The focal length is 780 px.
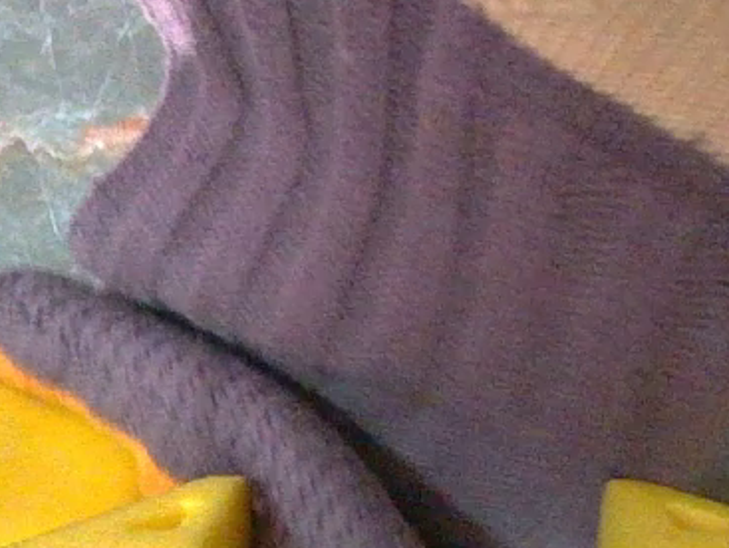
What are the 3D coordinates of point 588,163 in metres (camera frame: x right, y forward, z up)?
(0.025, 0.084, 0.012)

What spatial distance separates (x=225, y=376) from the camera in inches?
4.04

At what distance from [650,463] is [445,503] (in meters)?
0.027

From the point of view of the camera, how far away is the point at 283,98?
0.100 m

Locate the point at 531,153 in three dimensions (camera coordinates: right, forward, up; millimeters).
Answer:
(19, 87, 14)

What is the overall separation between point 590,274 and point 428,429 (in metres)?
0.031

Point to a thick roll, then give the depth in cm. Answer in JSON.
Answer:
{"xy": [281, 491], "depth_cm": 9.4}

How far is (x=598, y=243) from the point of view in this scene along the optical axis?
86 millimetres

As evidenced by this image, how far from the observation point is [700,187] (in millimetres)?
79

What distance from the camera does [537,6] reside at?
0.079m

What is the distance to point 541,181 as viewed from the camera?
87 millimetres

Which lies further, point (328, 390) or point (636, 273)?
point (328, 390)

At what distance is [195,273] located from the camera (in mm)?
114

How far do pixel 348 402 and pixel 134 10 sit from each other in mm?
66

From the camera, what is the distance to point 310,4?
0.092m

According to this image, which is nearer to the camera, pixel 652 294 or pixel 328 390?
pixel 652 294

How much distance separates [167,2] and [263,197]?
0.028 meters
